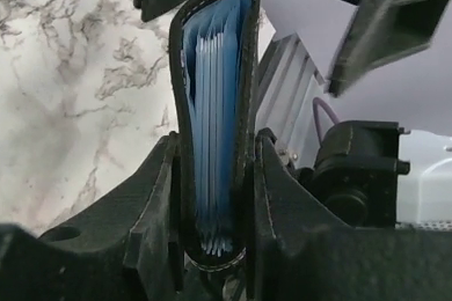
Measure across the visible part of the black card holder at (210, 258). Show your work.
Actual size ≈ 2.0 cm
Opposite edges: (177, 119), (252, 122)
Size in pixels = √((252 - 177)² + (122 - 119)²) = 75 px
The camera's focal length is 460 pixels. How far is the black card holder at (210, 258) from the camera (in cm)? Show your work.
Distance from the camera = focal length · actual size / size in pixels = 460 · 2.0 / 75 = 12.3 cm
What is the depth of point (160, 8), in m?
0.168
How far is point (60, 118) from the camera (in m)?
0.291
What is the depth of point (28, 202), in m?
0.256
